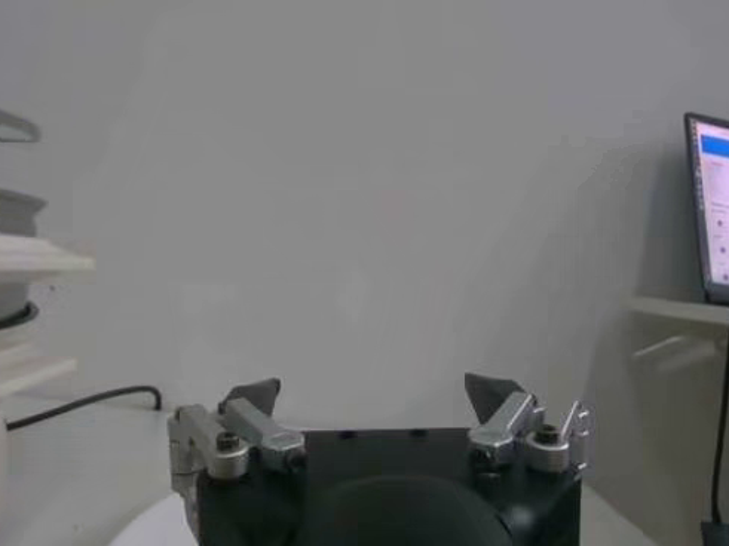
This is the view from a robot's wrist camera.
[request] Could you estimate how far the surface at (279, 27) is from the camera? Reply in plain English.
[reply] It's 59.6 cm away.
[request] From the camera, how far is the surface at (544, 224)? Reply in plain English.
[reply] Looks like 68.3 cm.
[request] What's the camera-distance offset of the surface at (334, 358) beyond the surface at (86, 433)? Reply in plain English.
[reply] About 14.2 cm further away.
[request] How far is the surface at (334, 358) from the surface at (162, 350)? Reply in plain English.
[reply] approx 20.8 cm
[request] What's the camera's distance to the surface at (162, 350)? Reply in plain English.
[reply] 58.0 cm.
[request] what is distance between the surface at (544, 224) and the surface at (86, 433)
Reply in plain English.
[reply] Best guess: 60.9 cm.
